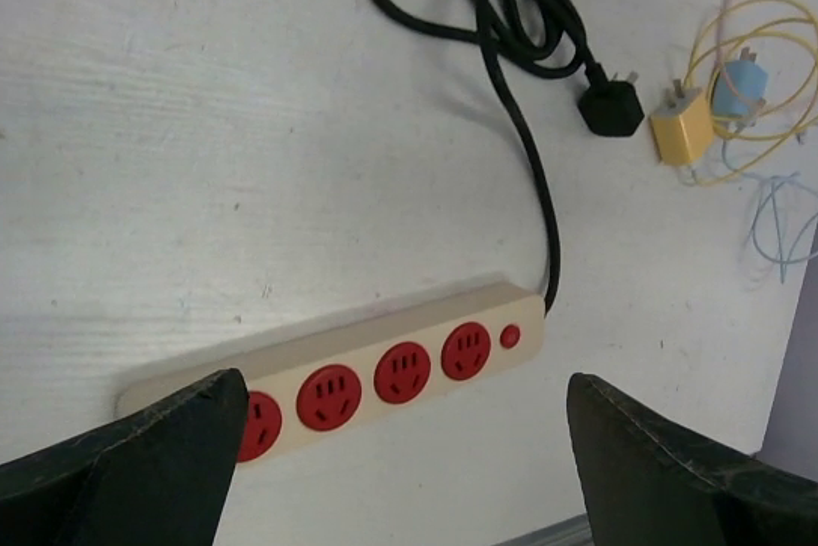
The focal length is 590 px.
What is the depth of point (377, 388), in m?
0.319
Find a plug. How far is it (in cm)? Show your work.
Location: (683, 128)
Opposite edges: (672, 92), (693, 161)
Apparent span = sqrt((693 - 672)^2 + (161 - 92)^2) = 72 px
Actual span: about 5.5 cm
Distance from the camera = focal length * actual span / apparent span = 590 * 5.5 / 72 = 45.1 cm
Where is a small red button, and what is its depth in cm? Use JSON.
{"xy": [512, 332], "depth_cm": 36.9}
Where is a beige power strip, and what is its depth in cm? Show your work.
Location: (324, 382)
Opposite edges: (323, 332), (348, 425)
Apparent span = sqrt((348 - 323)^2 + (425 - 332)^2) = 96 px
Actual span: about 5.2 cm
Distance from the camera = focal length * actual span / apparent span = 590 * 5.2 / 96 = 32.0 cm
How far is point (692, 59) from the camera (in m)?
0.458
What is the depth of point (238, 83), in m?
0.270
